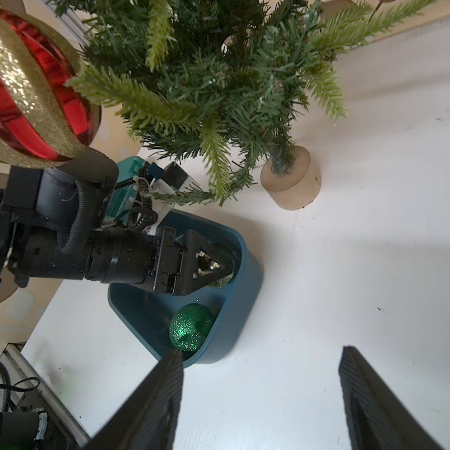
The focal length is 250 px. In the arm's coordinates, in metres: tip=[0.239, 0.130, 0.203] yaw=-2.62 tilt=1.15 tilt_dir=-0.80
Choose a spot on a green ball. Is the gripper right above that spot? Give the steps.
Green ball: pixel (191, 325)
Spot straight below the gripper: (358, 395)
Gap right in the image ≈ -0.178 m
Gap up in the image ≈ 0.070 m
Image right, in the arm's axes = (cos(yaw), sin(yaw)) = (cos(-2.62), sin(-2.62)) = (-0.867, -0.498)
Image up, in the arm's axes = (-sin(yaw), cos(yaw)) = (0.498, -0.867)
Move = gap right · image right + gap up · image up = -0.178 · (-0.867, -0.498) + 0.070 · (0.498, -0.867) = (0.189, 0.028) m
Target = tip + move = (0.239, 0.130) + (0.189, 0.028) = (0.428, 0.158) m
Distance to move = √(0.189² + 0.028²) = 0.191 m
Lined up (within 0.02 m)? 0.191 ≥ 0.02, so no
